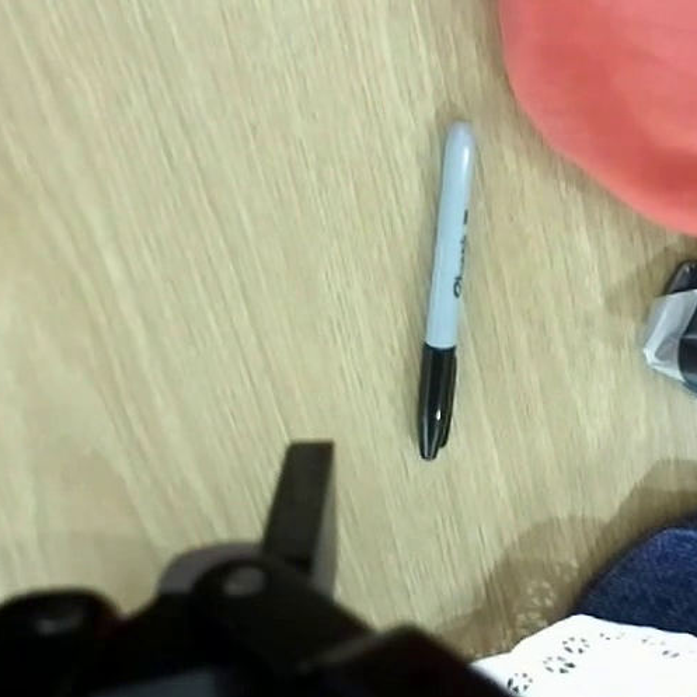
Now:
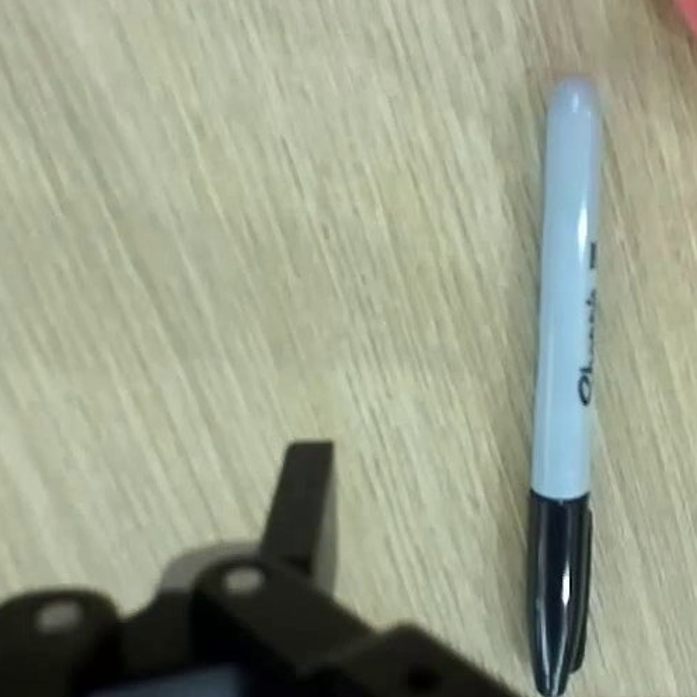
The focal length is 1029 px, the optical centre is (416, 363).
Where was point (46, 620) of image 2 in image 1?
on the gripper
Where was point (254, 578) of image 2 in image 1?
on the gripper
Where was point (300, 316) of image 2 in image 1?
[302, 238]
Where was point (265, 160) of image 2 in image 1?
[289, 151]
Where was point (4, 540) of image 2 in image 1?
[117, 357]
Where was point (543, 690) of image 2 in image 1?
[423, 459]
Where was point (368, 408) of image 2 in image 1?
[336, 291]
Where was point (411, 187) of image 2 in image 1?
[369, 172]
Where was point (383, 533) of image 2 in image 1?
[339, 363]
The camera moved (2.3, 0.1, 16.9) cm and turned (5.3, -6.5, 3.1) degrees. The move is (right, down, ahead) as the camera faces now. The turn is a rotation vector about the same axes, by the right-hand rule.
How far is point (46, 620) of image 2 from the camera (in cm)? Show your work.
In image 1: it moves with the camera, so can't triangulate
Depth by eye ≈ 10.5 cm
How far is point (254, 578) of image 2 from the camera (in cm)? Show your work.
In image 1: it moves with the camera, so can't triangulate
Depth by eye ≈ 11.6 cm
